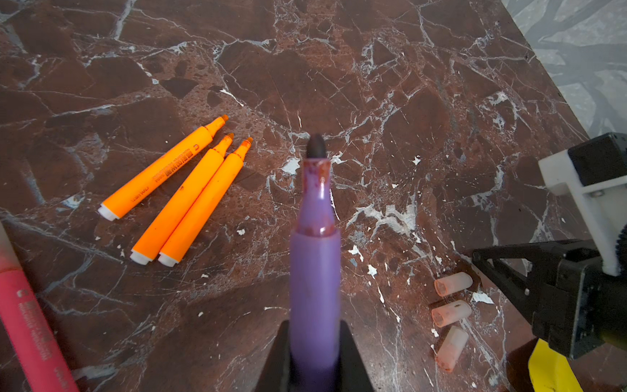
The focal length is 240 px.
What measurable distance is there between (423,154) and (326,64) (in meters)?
0.160

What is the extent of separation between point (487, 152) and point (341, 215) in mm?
248

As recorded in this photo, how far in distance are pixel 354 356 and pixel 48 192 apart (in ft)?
0.785

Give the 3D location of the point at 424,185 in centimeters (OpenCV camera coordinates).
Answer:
(13.2, -1.1, 28.5)

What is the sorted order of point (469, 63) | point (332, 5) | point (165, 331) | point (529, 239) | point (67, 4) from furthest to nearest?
point (469, 63), point (332, 5), point (529, 239), point (67, 4), point (165, 331)

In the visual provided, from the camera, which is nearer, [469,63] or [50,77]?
[50,77]

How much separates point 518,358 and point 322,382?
0.296m

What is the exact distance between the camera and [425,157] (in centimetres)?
30.0

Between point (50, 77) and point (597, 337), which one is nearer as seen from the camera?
point (597, 337)

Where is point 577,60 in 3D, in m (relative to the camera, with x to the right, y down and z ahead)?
(0.531, -0.254, 0.479)

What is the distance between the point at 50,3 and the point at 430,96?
427 millimetres

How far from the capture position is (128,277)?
178mm

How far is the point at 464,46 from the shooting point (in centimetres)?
41.0

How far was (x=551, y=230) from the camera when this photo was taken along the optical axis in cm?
32.3

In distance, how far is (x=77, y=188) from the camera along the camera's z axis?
187 mm

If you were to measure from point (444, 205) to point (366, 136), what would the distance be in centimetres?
11.9

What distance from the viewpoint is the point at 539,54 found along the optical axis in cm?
52.7

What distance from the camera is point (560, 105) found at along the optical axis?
440 mm

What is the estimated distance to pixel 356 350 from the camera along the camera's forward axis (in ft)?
0.258

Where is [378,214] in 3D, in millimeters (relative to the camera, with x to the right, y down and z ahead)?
(69, 18, 255)

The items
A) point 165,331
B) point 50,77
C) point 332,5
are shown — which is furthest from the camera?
point 332,5

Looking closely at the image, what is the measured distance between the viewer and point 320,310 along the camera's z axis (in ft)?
0.215

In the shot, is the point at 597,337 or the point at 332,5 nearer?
the point at 597,337
